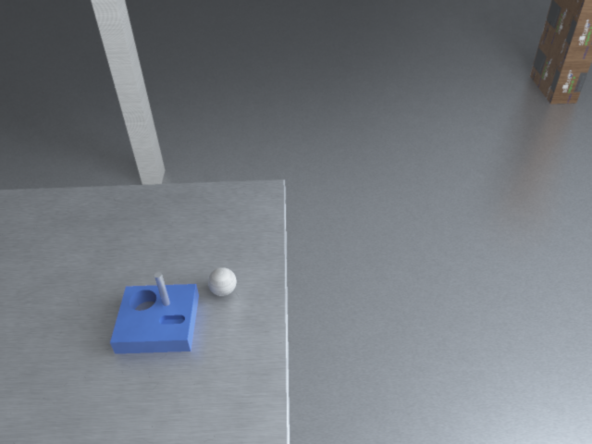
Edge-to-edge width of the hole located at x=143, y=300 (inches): 1.4 in
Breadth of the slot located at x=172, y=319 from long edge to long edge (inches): 0.6 in
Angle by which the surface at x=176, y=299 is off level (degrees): 0 degrees
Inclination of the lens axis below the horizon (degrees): 42 degrees
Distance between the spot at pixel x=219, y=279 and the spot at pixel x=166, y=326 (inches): 3.7 in
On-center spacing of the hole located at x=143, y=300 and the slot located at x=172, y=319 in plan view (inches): 2.2 in
